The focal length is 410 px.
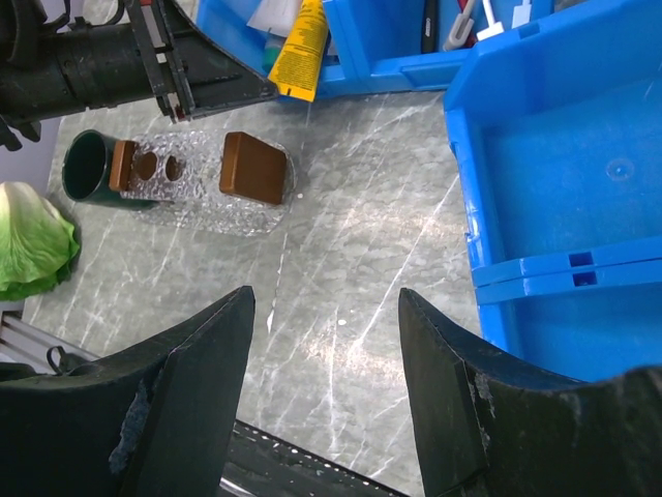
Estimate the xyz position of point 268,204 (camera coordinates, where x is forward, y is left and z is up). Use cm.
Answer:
(43.4, 7.5, 4.4)

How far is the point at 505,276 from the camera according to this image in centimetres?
25.0

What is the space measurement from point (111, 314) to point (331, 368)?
356 mm

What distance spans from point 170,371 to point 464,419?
55 millimetres

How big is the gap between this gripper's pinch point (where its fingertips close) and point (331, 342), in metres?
0.27

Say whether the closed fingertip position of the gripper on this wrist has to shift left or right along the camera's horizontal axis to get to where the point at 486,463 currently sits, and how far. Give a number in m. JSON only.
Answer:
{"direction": "right", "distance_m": 0.029}

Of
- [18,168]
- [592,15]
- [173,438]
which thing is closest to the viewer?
[173,438]

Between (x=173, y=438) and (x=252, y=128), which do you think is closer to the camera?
(x=173, y=438)

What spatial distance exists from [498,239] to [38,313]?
27.95 inches

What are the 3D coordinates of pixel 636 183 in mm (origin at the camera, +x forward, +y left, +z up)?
(301, -223, 47)

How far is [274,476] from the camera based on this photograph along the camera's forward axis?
41.8 centimetres

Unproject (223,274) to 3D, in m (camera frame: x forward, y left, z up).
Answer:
(0.481, 0.135, -0.034)

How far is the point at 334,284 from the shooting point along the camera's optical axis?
41.3 centimetres

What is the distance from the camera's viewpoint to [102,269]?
0.59 meters

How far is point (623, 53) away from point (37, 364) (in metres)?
0.82

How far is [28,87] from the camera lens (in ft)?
0.94

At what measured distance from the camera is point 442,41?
0.38m

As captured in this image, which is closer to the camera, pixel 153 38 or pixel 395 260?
pixel 153 38

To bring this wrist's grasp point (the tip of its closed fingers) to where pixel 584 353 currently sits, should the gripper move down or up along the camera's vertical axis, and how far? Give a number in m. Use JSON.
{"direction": "down", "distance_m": 0.063}

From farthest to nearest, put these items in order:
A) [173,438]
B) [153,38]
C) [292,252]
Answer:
1. [292,252]
2. [153,38]
3. [173,438]

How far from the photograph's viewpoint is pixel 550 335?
31.8 centimetres

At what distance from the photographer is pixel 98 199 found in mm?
483

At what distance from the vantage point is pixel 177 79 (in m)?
0.32

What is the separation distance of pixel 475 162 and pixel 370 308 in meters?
0.17

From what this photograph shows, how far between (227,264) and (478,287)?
0.30 metres

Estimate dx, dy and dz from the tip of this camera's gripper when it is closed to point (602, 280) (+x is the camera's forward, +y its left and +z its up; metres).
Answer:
(0.064, -0.145, 0.001)

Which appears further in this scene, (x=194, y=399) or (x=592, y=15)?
(x=592, y=15)
